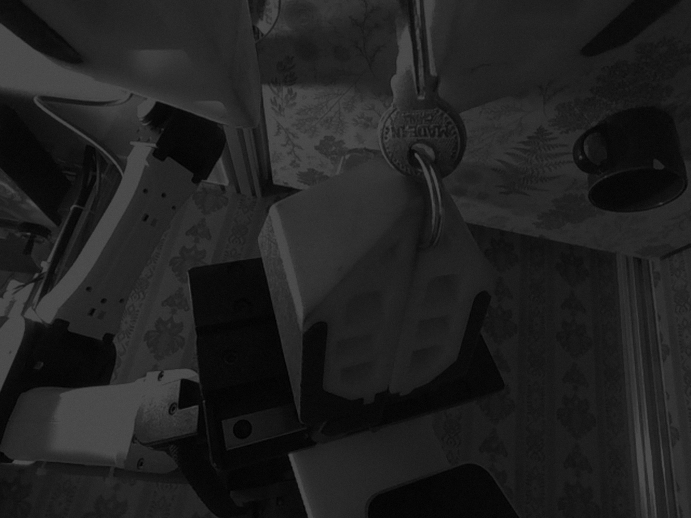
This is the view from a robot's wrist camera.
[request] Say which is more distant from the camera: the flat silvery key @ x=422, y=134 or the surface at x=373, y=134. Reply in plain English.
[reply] Between the flat silvery key @ x=422, y=134 and the surface at x=373, y=134, the one lying at greater depth is the surface at x=373, y=134.
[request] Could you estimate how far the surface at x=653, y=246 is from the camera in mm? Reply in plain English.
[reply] From where the picture was taken, the surface at x=653, y=246 is about 718 mm away.
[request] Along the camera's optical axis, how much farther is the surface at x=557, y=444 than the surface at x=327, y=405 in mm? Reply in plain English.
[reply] Compared with the surface at x=327, y=405, the surface at x=557, y=444 is farther from the lens by 578 mm.
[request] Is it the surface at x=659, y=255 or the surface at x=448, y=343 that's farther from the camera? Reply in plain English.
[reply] Of the two, the surface at x=659, y=255 and the surface at x=448, y=343, the farther is the surface at x=659, y=255.
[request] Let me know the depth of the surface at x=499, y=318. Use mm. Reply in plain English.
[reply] From the look of it, the surface at x=499, y=318 is 757 mm from the camera.
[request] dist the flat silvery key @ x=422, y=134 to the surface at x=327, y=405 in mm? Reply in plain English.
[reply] From the flat silvery key @ x=422, y=134 to the surface at x=327, y=405 it is 73 mm.
